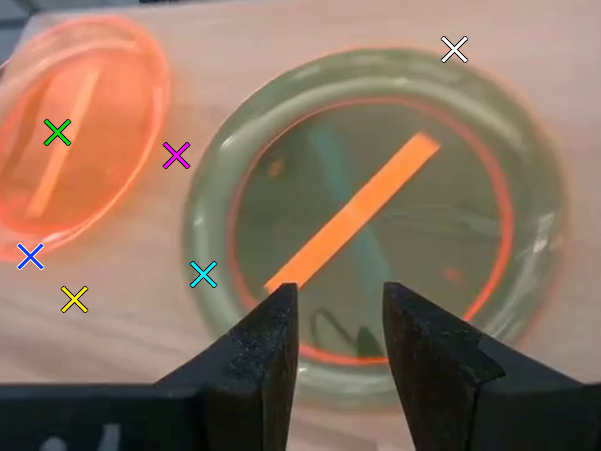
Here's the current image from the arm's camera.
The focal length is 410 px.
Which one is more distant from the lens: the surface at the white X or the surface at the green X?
surface at the green X
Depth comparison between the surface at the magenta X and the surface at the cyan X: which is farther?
surface at the magenta X
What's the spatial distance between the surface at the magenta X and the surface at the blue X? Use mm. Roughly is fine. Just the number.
101
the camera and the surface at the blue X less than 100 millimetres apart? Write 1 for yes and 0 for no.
0
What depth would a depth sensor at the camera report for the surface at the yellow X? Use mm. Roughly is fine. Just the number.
209
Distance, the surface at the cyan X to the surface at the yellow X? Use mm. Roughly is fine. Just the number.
75
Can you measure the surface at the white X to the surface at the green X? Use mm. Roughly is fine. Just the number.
235
